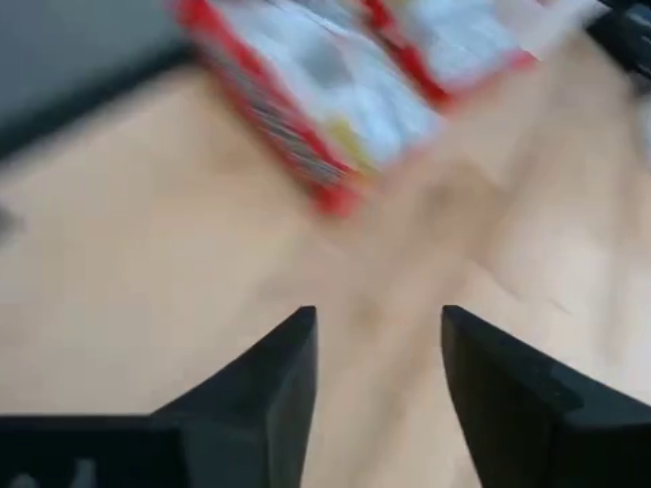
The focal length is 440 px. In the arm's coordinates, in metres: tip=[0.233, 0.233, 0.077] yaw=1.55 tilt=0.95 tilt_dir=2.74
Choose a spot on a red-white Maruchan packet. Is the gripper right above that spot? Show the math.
Red-white Maruchan packet: at (313, 82)
Spot straight below the gripper: (259, 386)
Gap right in the picture ~ 0.002 m
Gap up in the picture ~ 0.144 m
Picture right, in the arm's axes = (cos(yaw), sin(yaw)) = (cos(1.55), sin(1.55)) = (0.021, 1.000)
Picture up, in the arm's axes = (-sin(yaw), cos(yaw)) = (-1.000, 0.021)
Move = gap right * picture right + gap up * picture up = 0.002 * (0.021, 1.000) + 0.144 * (-1.000, 0.021) = (-0.144, 0.005) m
New position = tip + move = (0.233, 0.233) + (-0.144, 0.005) = (0.089, 0.238) m
Distance to move = sqrt((-0.144)**2 + 0.005**2) = 0.144 m
Lined up (within 0.02 m)? 0.144 >= 0.02, so no
